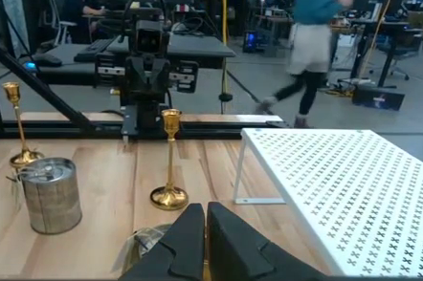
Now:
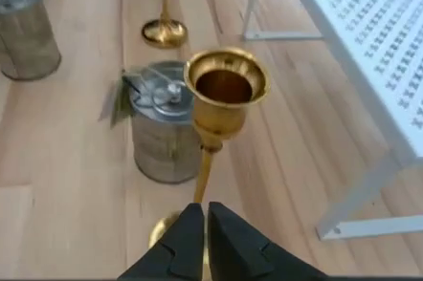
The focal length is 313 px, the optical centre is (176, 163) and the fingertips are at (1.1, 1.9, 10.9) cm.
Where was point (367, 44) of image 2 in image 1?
[312, 206]
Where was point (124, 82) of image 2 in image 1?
[135, 240]
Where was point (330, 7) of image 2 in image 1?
[285, 178]
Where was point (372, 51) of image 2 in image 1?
[317, 210]
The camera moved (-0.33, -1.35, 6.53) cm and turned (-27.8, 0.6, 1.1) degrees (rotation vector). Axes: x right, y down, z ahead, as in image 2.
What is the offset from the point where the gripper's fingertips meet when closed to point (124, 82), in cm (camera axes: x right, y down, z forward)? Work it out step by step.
In image 1: (135, 240)
Lens distortion: small
Without the rotation = (135, 240) rotated by (27.8, -0.6, -1.1) degrees = (132, 86)
Shift in x = 132 - 124 = 8 px, too small to triangulate
Depth ~ 25.5 cm
Right of the camera = (x - centre x) * depth / focal length = (124 - 176) * 25.5 / 313 = -4.2 cm
Down from the camera = (y - centre y) * depth / focal length = (82 - 163) * 25.5 / 313 = -6.6 cm
Offset = (right, down, depth) - fingertips = (-4.2, -6.6, 25.5) - (1.1, 1.9, 10.9) = (-5.3, -8.5, 14.6) cm
Would closing now pinch that exact spot? no
